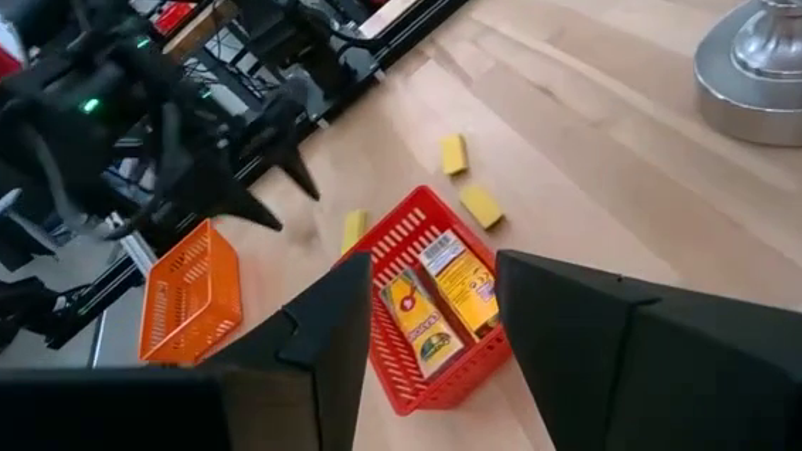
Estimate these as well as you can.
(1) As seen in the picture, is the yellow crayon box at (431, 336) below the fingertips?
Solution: Yes.
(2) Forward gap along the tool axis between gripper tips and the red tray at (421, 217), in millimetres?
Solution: 270 millimetres more.
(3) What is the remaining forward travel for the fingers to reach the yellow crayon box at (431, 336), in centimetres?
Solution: Around 18.9 centimetres to go.
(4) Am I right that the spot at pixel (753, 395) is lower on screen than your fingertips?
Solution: Yes.
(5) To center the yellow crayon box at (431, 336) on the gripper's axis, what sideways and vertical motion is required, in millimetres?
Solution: The gripper should go 16 millimetres right and 167 millimetres down.
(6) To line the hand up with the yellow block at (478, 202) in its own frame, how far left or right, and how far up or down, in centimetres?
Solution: In the gripper's frame, pointing the fingers straight at the yellow block at (478, 202) calls for a shift of 6.3 centimetres right and 10.0 centimetres down.
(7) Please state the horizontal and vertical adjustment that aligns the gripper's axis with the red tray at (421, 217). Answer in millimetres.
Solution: To line the gripper up with the red tray at (421, 217) in its own frame, it should move 11 millimetres right and 105 millimetres down.
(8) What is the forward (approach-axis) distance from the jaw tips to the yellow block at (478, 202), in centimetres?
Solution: About 29.3 centimetres.
